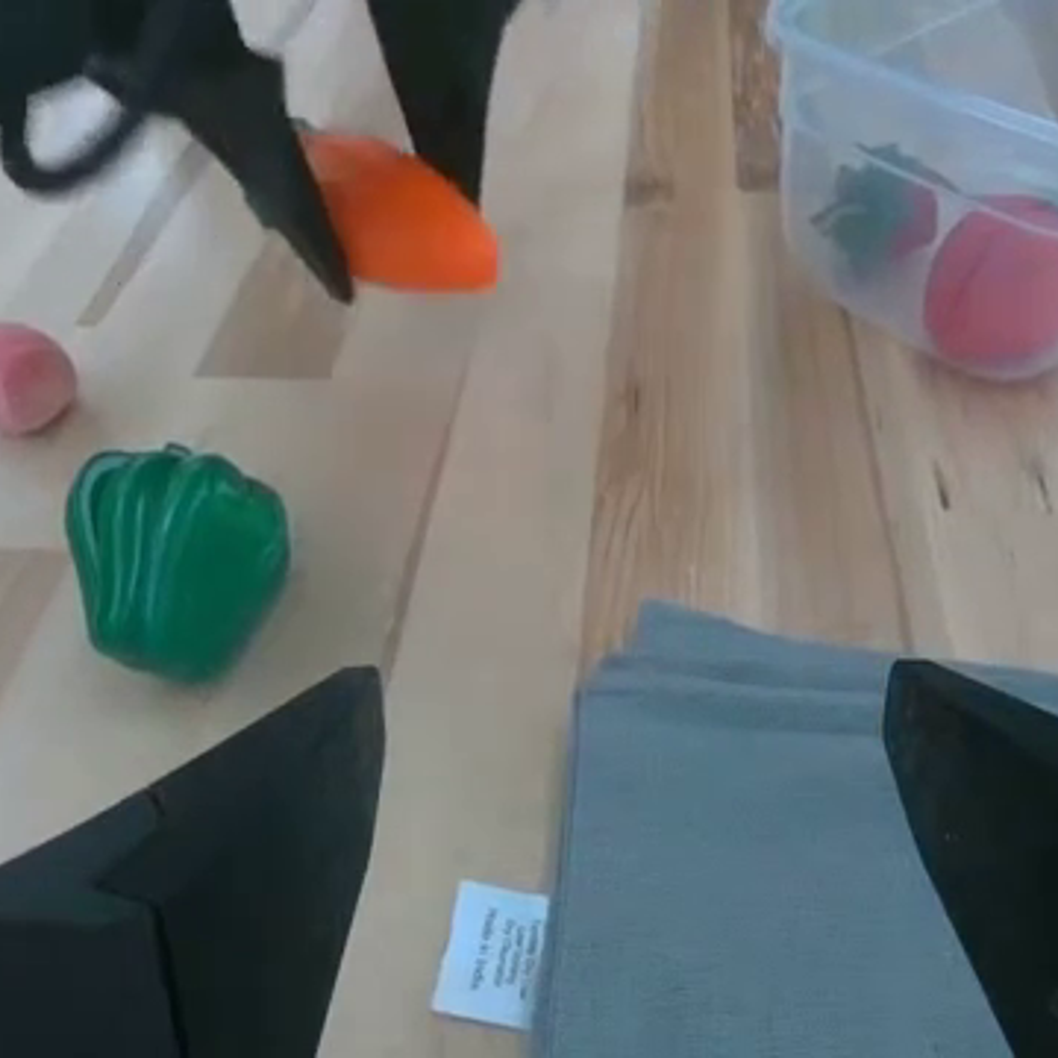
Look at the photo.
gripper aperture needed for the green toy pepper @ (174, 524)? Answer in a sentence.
The width across the green toy pepper @ (174, 524) works out to 0.050 metres.
